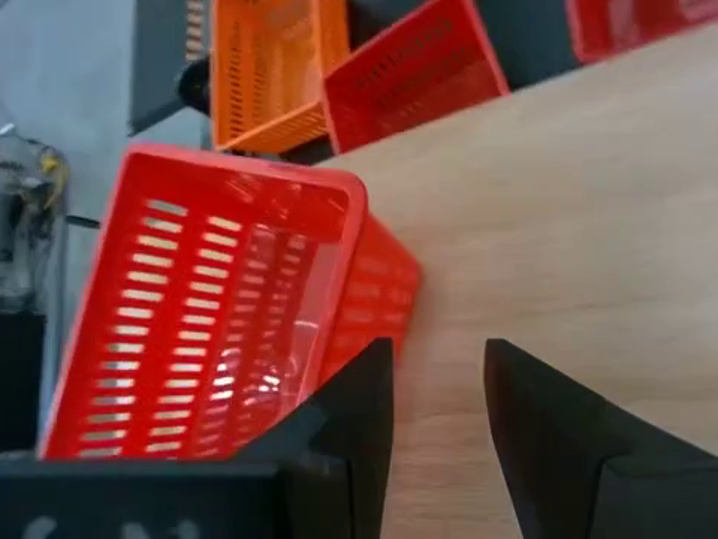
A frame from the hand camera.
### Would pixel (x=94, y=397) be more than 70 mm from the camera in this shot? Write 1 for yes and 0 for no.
1

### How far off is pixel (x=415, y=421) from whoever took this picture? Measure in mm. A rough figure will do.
164

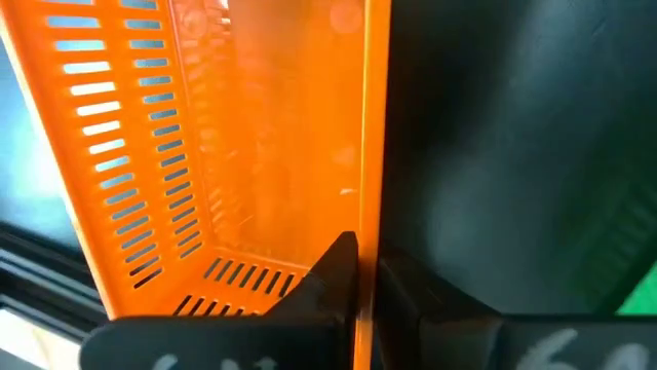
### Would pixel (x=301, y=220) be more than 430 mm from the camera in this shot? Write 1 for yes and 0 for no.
0

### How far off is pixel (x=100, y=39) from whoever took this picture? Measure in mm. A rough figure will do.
121

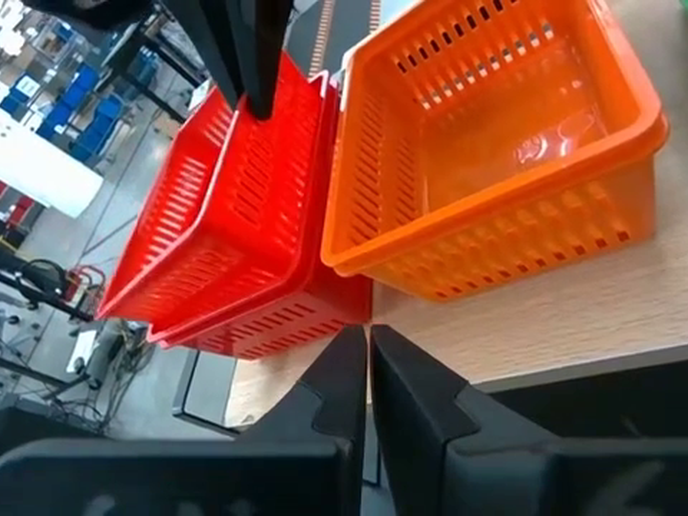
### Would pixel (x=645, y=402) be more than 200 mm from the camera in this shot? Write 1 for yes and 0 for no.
0

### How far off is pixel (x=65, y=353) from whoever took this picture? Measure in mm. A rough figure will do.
3157

